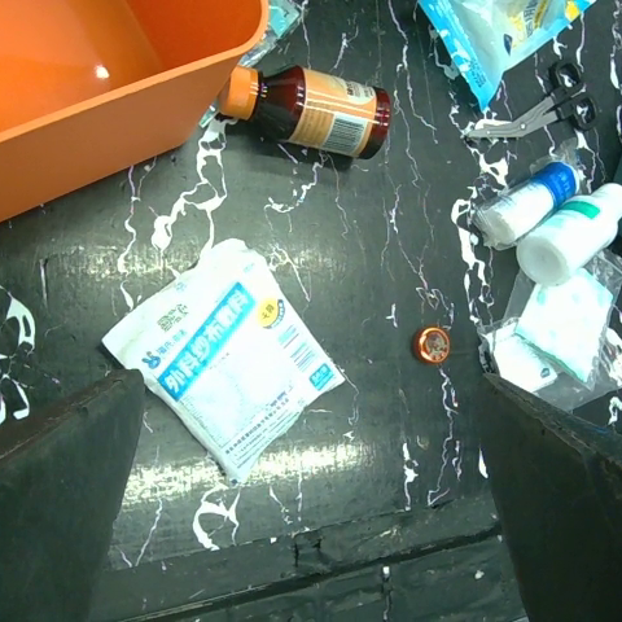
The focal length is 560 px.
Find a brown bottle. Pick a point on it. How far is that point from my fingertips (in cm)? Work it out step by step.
Where the fingertips would meet: pixel (306, 383), depth ~ 14.9 cm
Brown bottle: pixel (315, 110), depth ~ 32.2 cm
Forward = object depth - fingertip depth = 32.2 - 14.9 = 17.3 cm
Right of the fingertips ~ 0.3 cm
Down from the fingertips ~ -13.6 cm
Distance = sqrt(forward**2 + right**2 + down**2) = sqrt(17.3**2 + 0.3**2 + (-13.6)**2) = 22.0 cm
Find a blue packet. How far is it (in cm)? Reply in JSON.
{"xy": [495, 31], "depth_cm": 40.2}
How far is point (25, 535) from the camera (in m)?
0.090
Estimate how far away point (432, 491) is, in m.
0.385
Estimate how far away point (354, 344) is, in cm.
36.9
